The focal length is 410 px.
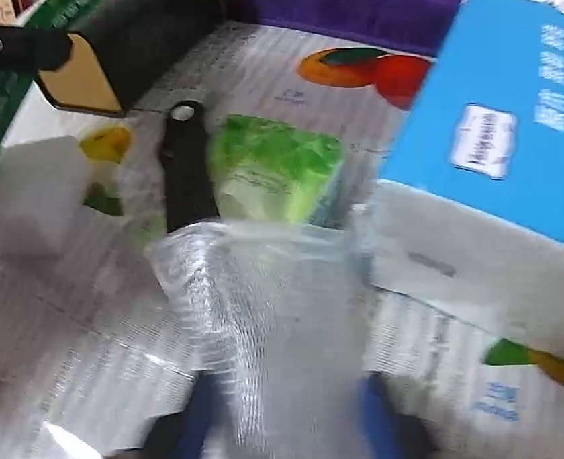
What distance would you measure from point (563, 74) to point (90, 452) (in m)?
0.214

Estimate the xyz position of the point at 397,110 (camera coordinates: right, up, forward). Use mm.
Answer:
(58, 61, 198)

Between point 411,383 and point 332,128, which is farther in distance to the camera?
point 332,128

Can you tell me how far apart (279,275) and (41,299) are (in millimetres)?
114

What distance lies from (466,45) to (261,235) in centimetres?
10.4

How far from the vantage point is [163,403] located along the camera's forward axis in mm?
126

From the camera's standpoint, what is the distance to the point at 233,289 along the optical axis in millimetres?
109

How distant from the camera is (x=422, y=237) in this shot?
10.8cm

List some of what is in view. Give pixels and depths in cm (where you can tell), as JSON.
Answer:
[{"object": "green lettuce bag", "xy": [273, 170], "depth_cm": 15.0}, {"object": "white foam block", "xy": [24, 195], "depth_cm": 15.4}, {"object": "black clip", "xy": [185, 170], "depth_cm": 15.0}, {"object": "clear bubble-wrap pouch", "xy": [273, 357]}, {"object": "blue tissue pack", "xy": [535, 142], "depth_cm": 9.8}]

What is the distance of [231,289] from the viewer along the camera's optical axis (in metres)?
0.108

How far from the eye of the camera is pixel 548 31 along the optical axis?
0.133 m

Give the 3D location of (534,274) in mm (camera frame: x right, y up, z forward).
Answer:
(67, -10, 95)

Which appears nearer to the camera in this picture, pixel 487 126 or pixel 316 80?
pixel 487 126

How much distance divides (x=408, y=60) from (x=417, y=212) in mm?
158

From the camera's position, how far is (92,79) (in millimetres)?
205

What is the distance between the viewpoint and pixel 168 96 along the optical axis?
0.748 feet

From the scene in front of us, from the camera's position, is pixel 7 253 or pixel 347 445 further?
pixel 7 253

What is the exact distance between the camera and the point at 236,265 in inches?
4.44
